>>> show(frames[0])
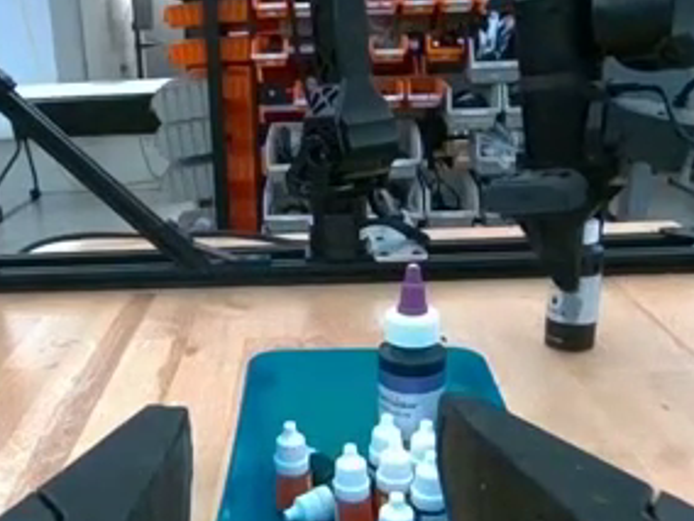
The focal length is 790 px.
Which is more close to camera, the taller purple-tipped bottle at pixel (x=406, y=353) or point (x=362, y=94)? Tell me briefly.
Going with the taller purple-tipped bottle at pixel (x=406, y=353).

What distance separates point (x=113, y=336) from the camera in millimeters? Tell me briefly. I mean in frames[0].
Point (x=113, y=336) sits about 673 mm away.

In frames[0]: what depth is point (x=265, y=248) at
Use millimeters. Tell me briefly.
It's about 846 mm away.

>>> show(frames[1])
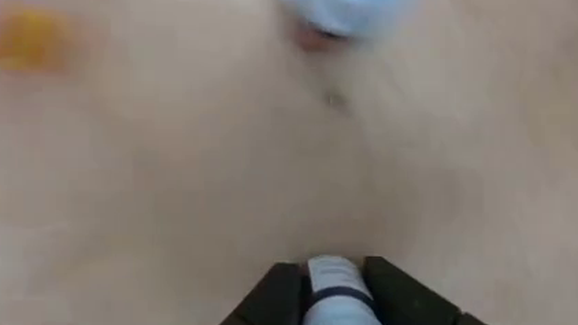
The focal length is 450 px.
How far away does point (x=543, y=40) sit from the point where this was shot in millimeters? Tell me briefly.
The camera is 112 mm from point (x=543, y=40).

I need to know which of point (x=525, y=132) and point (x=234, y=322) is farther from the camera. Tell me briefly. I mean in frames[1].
The farther one is point (x=525, y=132).

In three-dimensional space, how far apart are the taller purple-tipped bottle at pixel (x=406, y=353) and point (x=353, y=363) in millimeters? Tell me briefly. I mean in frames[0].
Somewhere around 37 mm.

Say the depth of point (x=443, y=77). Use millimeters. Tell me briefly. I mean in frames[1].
The camera is 111 mm from point (x=443, y=77).

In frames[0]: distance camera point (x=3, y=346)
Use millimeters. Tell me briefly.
Close to 656 mm.

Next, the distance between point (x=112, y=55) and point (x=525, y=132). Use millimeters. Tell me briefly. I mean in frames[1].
Just about 104 mm.

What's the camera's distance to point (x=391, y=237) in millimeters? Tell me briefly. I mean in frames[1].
Depth: 115 mm.

